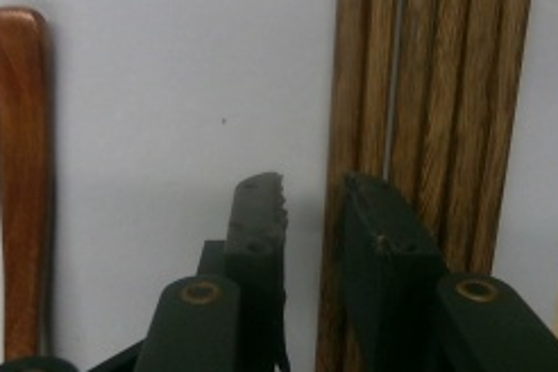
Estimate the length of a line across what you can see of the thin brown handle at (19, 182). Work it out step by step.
Real size ≈ 1.2 cm
Opposite edges: (1, 183), (51, 181)
Apparent size = √((51 − 1)² + (183 − 181)²) = 50 px
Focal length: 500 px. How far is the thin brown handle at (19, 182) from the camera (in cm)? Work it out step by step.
Distance = focal length × real size / apparent size = 500 × 1.2 / 50 = 12.0 cm
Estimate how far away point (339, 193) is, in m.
0.121
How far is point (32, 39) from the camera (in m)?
0.120
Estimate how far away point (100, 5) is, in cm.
12.5
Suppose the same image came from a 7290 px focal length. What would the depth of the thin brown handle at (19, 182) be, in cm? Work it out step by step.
Distance = focal length × real size / apparent size = 7290 × 1.2 / 50 = 175.0 cm
